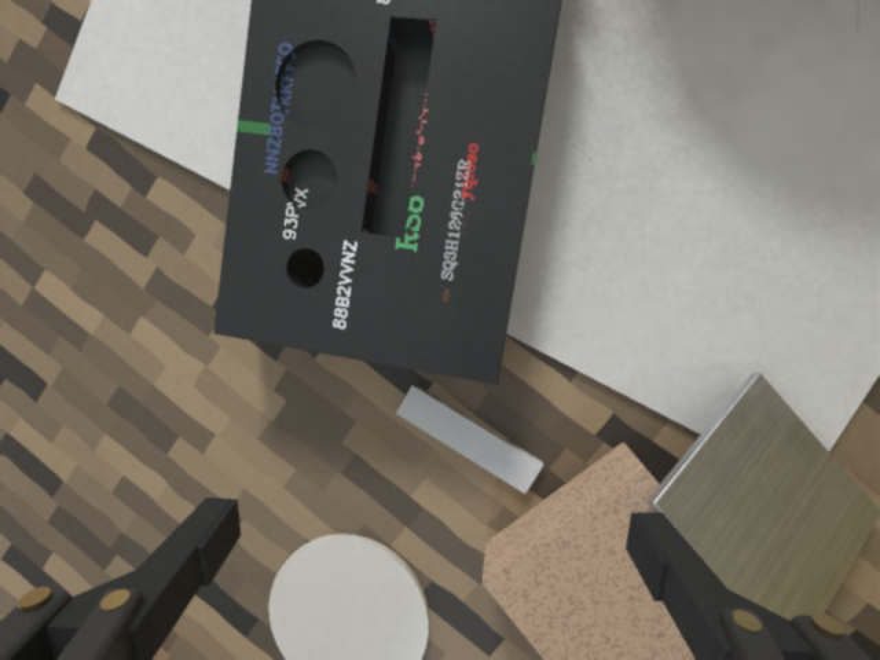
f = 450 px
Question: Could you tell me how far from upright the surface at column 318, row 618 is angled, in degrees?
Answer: 90 degrees.

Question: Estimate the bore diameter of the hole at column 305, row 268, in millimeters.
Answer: 17 millimeters.

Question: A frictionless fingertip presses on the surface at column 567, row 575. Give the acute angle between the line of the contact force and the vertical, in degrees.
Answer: 0 degrees.

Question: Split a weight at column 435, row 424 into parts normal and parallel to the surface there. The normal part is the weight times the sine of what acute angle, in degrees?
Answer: 90 degrees.

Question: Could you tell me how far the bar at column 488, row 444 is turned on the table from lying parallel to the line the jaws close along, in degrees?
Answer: 28 degrees.

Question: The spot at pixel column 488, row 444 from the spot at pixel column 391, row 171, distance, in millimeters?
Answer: 135 millimeters.

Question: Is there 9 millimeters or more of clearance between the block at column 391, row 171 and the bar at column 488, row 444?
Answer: Yes.

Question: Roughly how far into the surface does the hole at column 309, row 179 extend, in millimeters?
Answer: 6 millimeters.

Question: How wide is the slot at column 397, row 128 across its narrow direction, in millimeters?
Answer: 19 millimeters.

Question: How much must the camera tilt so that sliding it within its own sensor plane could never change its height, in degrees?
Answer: 9 degrees.

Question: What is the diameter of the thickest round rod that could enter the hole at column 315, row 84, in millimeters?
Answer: 36 millimeters.

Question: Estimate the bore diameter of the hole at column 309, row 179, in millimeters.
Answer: 25 millimeters.

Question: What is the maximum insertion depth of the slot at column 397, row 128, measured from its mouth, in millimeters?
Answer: 13 millimeters.

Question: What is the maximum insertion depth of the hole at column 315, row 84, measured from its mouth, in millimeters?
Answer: 4 millimeters.

